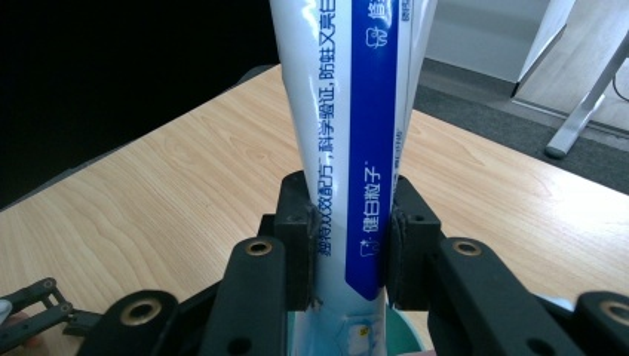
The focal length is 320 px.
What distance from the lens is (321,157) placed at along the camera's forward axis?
79 mm

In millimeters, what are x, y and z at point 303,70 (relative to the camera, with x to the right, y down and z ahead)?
(-2, -25, 74)

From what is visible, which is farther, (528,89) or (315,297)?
(528,89)

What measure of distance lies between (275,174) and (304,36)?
31.2 centimetres

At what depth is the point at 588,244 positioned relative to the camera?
0.291 metres

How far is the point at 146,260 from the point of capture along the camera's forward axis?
31.3cm

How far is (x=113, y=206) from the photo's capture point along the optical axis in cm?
36.4

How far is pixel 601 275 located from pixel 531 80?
1.586 m

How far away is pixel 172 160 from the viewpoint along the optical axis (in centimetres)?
41.0

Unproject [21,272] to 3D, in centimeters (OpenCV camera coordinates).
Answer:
(-28.7, 9.3, 31.5)

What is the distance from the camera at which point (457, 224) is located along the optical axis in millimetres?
315

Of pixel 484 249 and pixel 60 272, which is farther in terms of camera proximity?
pixel 60 272

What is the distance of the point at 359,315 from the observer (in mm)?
86

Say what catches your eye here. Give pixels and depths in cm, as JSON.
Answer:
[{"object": "tube", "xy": [356, 141], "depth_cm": 7.6}]

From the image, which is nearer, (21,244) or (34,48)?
(21,244)

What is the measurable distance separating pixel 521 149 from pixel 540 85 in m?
0.480

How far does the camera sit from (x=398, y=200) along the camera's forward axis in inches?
3.35
